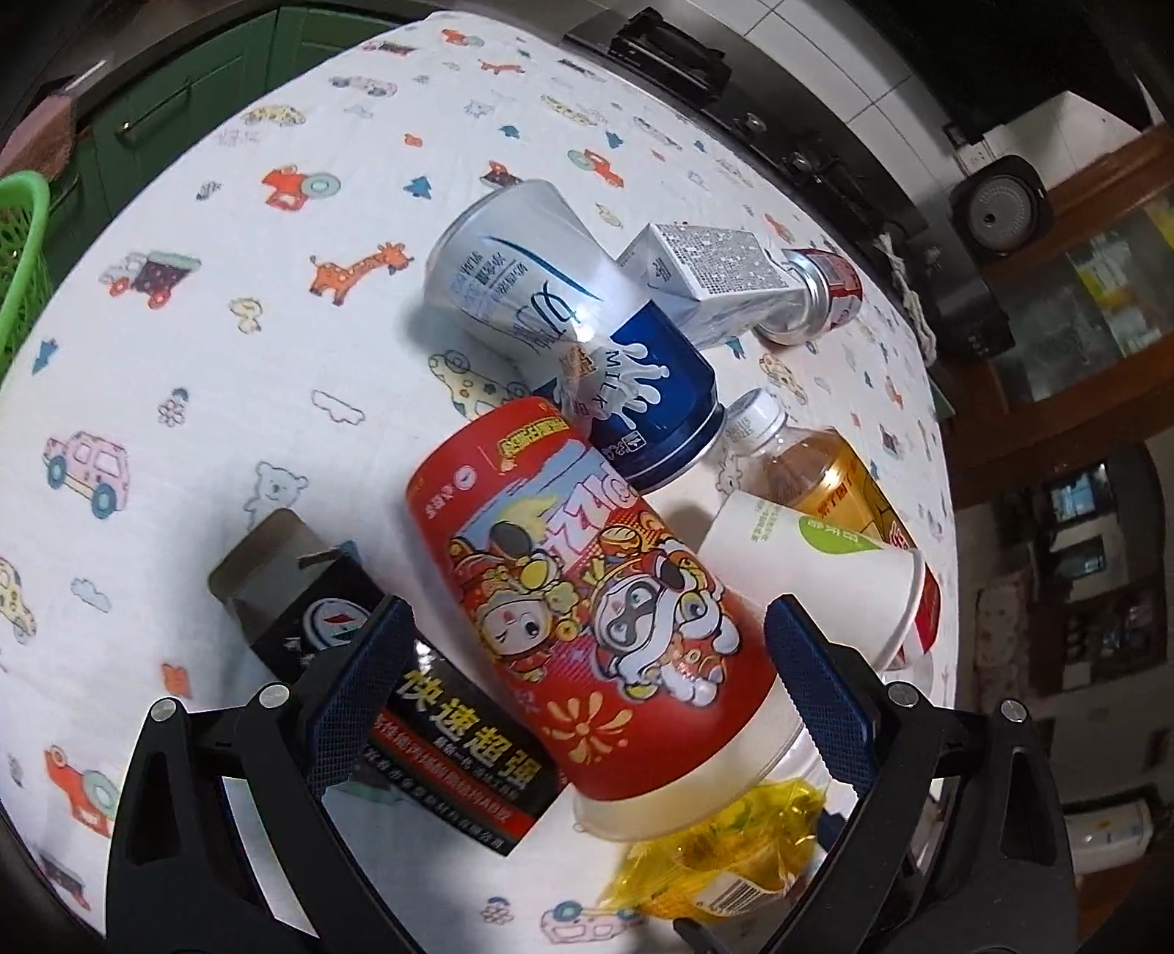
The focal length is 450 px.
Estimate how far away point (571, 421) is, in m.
0.142
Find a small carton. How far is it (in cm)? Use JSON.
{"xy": [705, 271], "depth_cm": 16.8}
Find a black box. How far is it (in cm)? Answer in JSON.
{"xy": [448, 756], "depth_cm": 11.3}
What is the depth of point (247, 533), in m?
0.118
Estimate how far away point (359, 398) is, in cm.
15.1
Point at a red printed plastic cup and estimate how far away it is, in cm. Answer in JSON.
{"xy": [588, 609], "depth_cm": 10.1}
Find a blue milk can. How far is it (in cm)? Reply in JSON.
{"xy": [646, 396], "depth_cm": 13.3}
